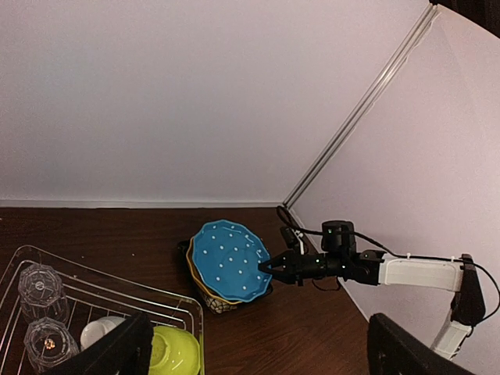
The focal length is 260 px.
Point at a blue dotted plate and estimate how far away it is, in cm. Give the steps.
Location: (228, 251)
Opposite edges: (198, 233), (266, 288)
Size in pixels = √((266 − 198)² + (288 − 233)²) = 87 px
Physical size ≈ 19.6 cm
Distance from the camera = focal length × physical size ÷ size in pixels = 260 × 19.6 ÷ 87 = 58.6 cm
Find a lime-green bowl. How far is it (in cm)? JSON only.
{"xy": [176, 348], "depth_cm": 31.5}
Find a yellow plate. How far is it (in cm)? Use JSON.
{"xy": [193, 269], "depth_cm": 51.0}
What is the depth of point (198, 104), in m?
0.54
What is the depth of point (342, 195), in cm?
90.0
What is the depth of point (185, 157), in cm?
62.7
